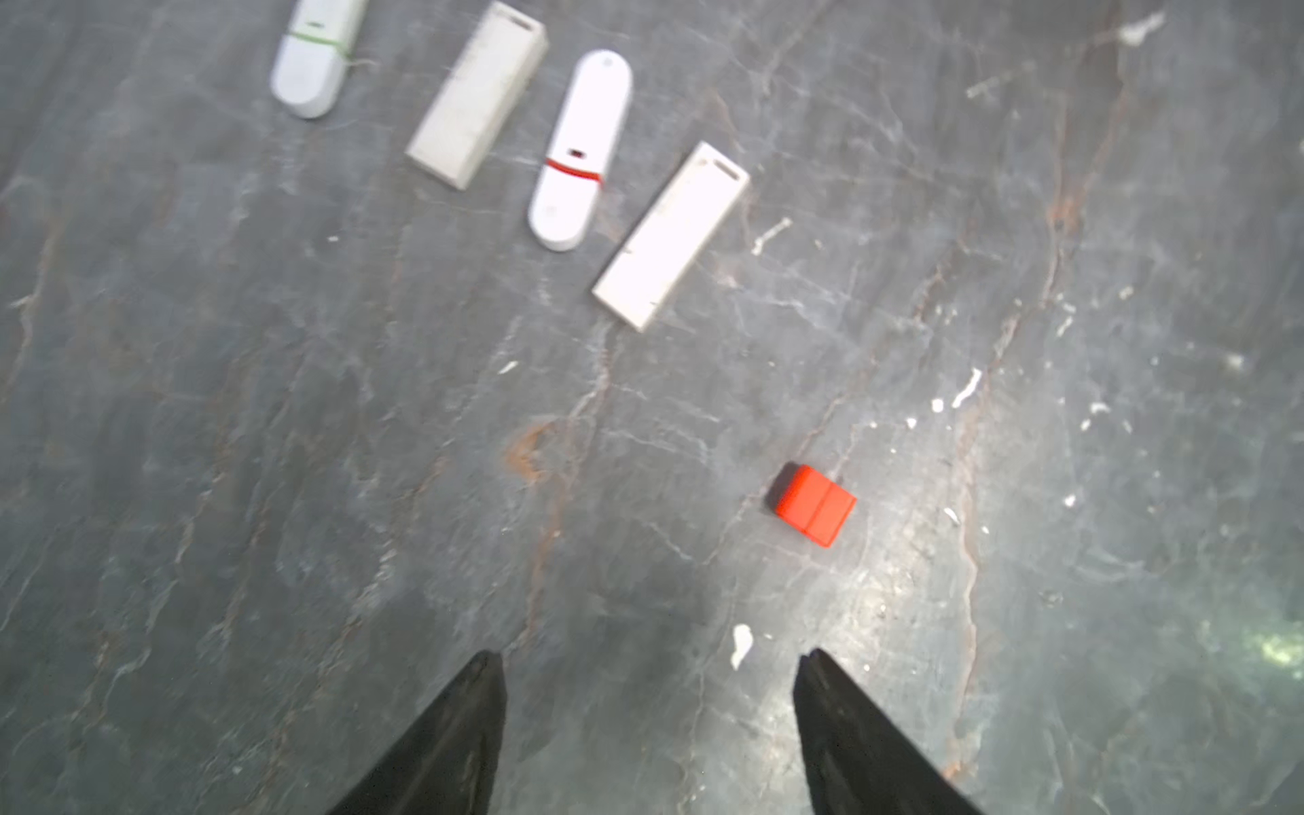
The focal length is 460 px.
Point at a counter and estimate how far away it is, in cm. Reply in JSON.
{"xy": [211, 494], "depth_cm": 14.3}
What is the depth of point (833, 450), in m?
0.138
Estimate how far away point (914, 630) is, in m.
0.132
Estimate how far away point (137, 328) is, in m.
0.149
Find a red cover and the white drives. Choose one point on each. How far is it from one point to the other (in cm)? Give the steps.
Red cover: at (816, 505), depth ≈ 12.9 cm
White drives: at (669, 237), depth ≈ 13.9 cm
Gap across the image ≈ 8.5 cm
Depth gap = 13.9 − 12.9 = 1.0 cm
Straight-line distance = √(gap across the image² + depth gap²) = √(8.5² + 1.0²) = 8.6 cm
